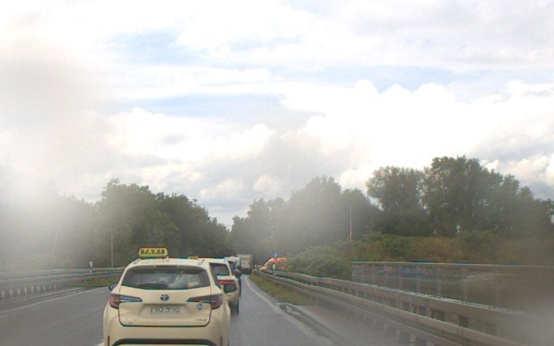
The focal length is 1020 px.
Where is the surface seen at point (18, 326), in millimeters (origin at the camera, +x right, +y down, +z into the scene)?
(-5387, 3049, 21022)

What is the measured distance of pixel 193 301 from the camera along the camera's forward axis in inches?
528

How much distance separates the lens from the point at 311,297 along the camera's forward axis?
33252 mm

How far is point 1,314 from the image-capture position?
2589 centimetres

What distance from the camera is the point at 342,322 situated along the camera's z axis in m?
22.0

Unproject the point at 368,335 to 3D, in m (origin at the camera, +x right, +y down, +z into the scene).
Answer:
(1.67, 2.81, 18.52)

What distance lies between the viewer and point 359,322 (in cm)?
2209

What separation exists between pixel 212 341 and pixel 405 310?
474 cm

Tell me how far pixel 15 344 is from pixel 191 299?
511cm

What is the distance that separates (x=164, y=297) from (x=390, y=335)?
6178 mm

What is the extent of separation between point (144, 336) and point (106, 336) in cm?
54

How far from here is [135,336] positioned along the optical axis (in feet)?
43.3

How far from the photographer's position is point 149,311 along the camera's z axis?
1331 cm

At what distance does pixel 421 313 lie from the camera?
51.8 feet

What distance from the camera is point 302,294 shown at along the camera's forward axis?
37.0 meters

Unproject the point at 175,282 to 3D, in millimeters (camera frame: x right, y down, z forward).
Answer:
(-1410, 1454, 14078)
